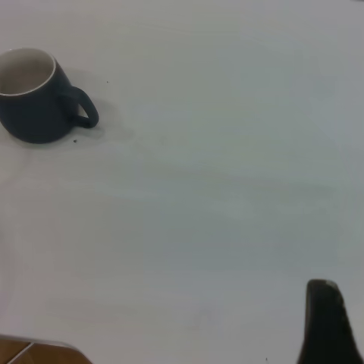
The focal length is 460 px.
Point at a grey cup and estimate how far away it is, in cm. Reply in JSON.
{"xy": [31, 106], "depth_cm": 50.6}
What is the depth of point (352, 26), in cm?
66.6
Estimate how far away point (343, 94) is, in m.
0.60
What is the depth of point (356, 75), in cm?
61.8
